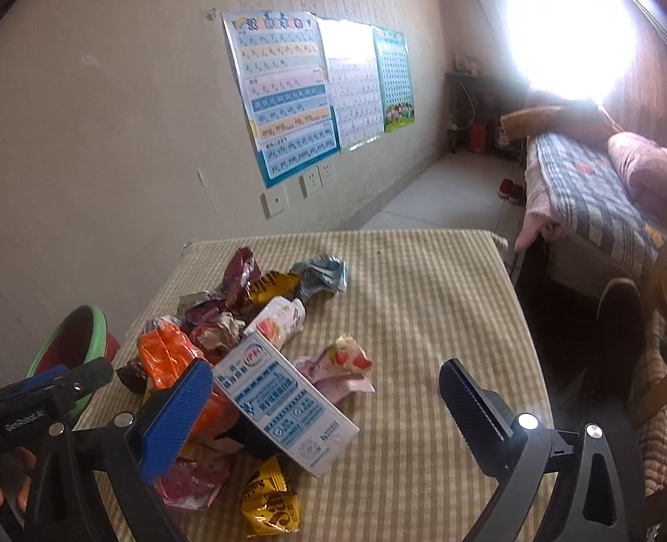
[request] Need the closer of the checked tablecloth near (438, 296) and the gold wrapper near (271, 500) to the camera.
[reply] The gold wrapper.
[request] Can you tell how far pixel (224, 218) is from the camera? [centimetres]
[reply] Depth: 74.3 centimetres.
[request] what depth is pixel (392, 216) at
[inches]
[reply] Maybe 54.4 inches.
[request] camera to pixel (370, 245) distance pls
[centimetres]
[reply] Looks like 41.8 centimetres.
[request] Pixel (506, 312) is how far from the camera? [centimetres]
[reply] 28.1 centimetres or so.
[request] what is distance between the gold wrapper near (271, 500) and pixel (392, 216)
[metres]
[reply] About 1.354 metres, straight-line.
